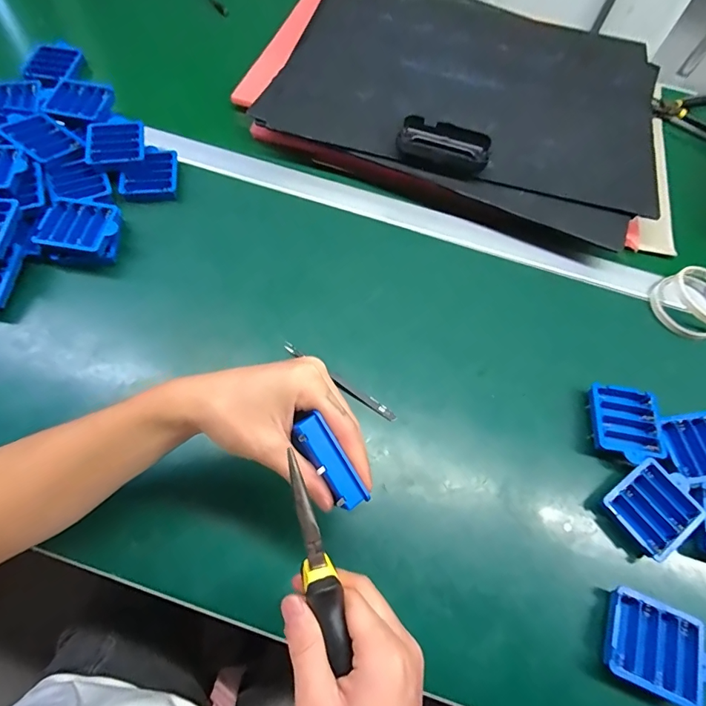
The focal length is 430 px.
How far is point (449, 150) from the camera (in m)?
0.510
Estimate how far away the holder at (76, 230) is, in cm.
48.2
